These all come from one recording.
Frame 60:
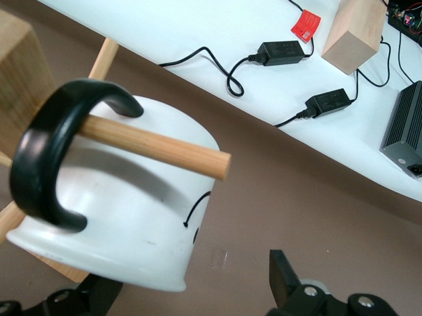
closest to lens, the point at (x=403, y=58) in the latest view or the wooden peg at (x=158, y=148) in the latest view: The wooden peg at (x=158, y=148) in the latest view
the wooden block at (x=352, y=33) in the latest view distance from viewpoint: 23 inches
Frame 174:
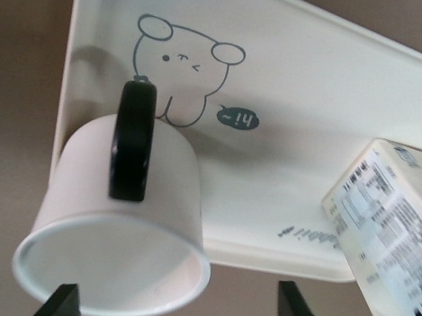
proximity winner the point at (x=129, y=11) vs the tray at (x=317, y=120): The point at (x=129, y=11)
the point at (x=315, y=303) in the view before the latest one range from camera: 4 inches
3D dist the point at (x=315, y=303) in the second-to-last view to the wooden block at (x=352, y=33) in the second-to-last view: 27 inches
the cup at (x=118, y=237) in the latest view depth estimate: 8 inches
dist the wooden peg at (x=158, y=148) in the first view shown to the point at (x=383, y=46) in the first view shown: 38 inches
